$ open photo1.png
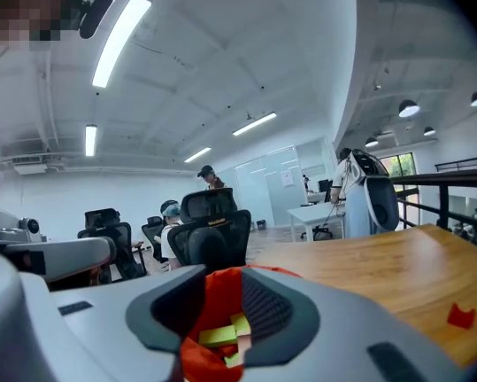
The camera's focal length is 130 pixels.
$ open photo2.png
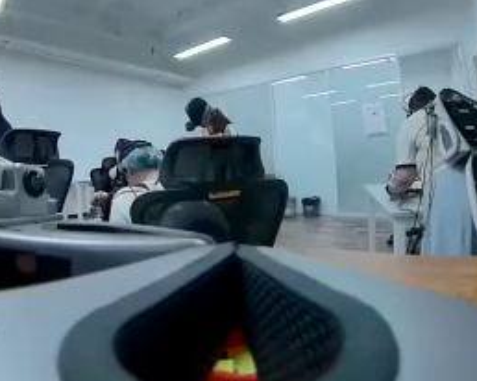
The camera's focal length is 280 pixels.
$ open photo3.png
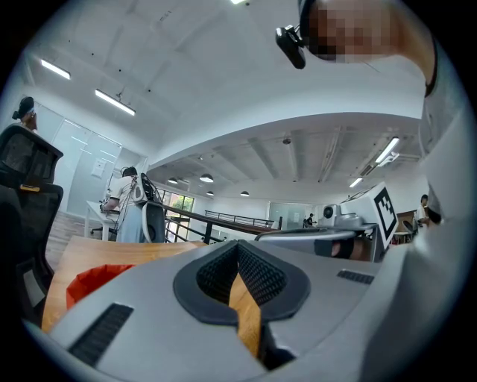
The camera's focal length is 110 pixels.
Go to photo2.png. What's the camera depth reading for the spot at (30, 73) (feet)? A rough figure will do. Roughly 12 feet.
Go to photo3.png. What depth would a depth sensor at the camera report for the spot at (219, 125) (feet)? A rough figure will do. Looks like 5 feet.
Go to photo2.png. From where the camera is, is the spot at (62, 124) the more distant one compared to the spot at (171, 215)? yep
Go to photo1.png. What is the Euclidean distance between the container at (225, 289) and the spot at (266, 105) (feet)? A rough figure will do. 14 feet or so.
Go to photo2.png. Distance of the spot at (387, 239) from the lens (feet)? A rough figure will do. 10 feet.
